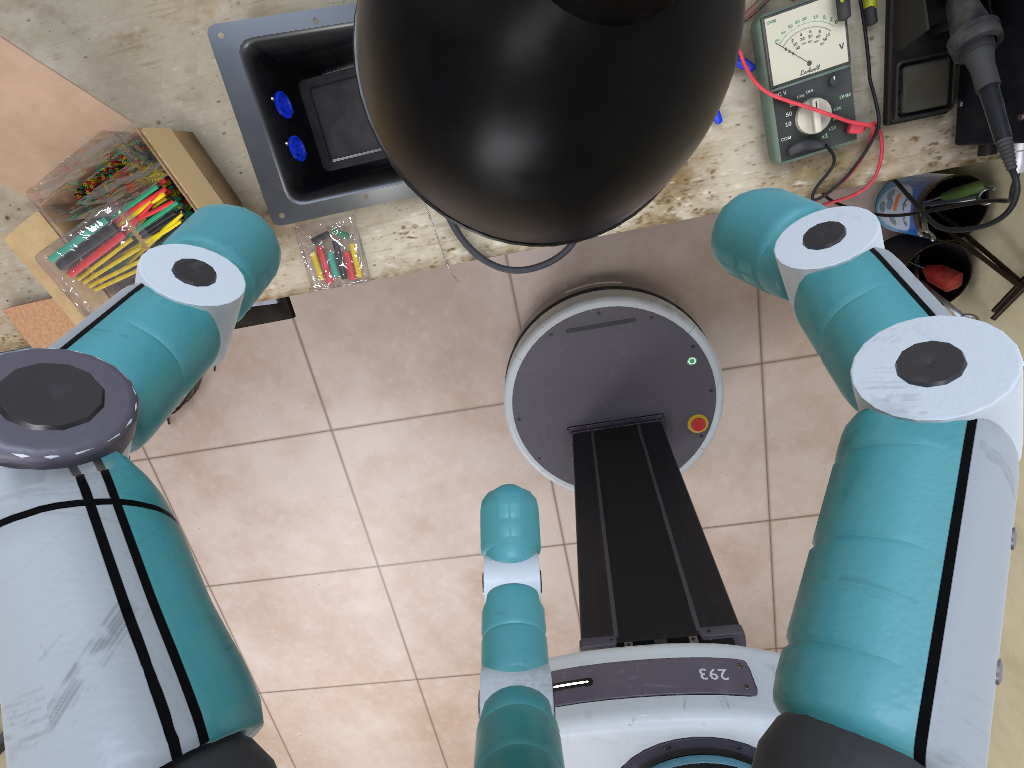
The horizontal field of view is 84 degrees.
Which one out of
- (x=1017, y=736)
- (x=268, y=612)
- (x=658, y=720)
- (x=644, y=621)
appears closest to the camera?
(x=658, y=720)

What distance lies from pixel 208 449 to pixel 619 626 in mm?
1461

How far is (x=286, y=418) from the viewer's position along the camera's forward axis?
1691 mm

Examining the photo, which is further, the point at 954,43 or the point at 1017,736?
the point at 1017,736

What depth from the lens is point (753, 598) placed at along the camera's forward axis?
70.69 inches

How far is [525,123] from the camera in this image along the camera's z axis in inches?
8.02

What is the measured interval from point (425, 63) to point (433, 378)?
1420mm

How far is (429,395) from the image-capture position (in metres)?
1.63

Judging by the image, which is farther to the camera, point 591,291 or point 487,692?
point 591,291

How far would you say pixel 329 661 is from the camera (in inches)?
80.23

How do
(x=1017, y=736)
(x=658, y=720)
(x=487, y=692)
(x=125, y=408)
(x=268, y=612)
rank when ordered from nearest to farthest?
(x=125, y=408), (x=487, y=692), (x=658, y=720), (x=1017, y=736), (x=268, y=612)

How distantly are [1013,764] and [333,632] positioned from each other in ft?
6.37

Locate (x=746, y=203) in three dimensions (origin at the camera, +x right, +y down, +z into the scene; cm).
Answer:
(3.9, -3.0, 9.5)

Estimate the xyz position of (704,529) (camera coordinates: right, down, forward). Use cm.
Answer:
(58.0, 43.9, 171.8)

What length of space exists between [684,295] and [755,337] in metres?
0.22

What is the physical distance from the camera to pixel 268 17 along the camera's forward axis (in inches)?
23.99

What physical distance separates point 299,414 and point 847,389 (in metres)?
1.75

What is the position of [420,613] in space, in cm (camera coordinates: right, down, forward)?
(-30.9, 77.5, 192.4)

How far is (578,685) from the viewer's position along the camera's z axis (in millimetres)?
469

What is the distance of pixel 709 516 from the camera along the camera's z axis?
5.578 feet

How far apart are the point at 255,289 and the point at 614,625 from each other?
78.9 cm

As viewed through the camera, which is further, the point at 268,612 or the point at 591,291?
the point at 268,612

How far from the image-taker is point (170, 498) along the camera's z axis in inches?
72.08
